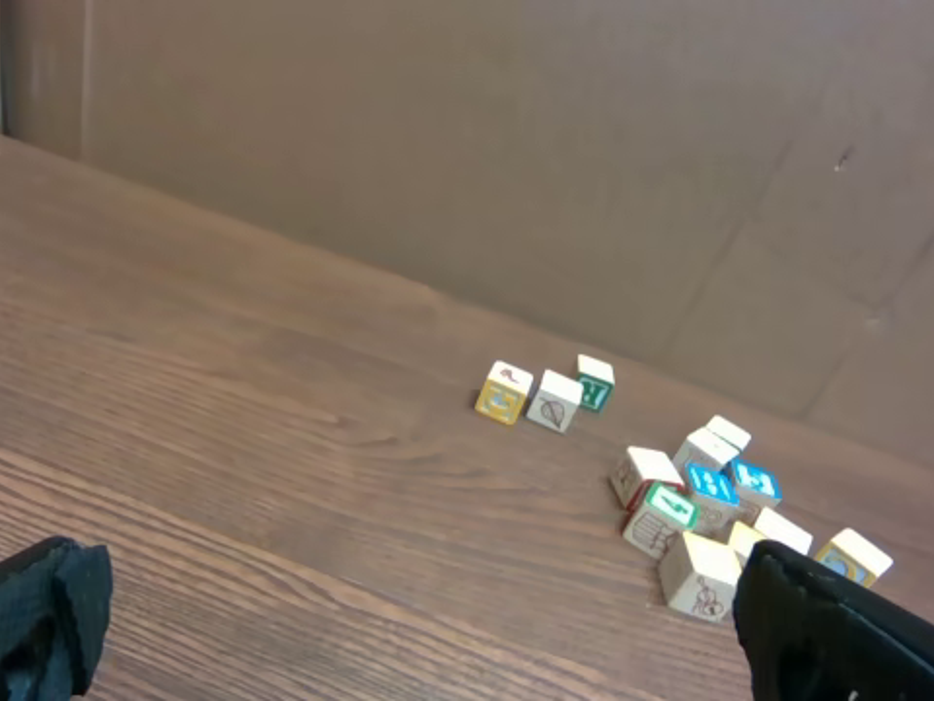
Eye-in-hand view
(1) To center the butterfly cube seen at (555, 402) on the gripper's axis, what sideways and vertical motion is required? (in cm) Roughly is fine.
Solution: The in-plane displacement from the gripper axis to the butterfly cube seen at (555, 402) amounts to 11 cm to the right and 16 cm down.
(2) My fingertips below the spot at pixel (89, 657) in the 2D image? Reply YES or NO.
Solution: NO.
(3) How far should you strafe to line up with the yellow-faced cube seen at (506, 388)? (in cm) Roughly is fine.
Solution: Estimate: 8 cm to the right.
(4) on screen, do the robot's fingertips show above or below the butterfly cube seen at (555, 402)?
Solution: The robot's fingertips appear below the butterfly cube seen at (555, 402) in the photo.
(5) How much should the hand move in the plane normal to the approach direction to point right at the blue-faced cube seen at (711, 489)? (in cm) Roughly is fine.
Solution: Move 20 cm to the right and 18 cm down.
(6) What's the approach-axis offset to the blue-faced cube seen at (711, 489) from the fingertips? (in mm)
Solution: That'd be 251 mm.
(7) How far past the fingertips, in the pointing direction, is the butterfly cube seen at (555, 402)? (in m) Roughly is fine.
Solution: About 0.33 m along the axis.
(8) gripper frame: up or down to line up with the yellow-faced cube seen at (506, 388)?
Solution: You'd move down.
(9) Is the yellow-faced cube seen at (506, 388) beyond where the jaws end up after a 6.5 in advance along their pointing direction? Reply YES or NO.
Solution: YES
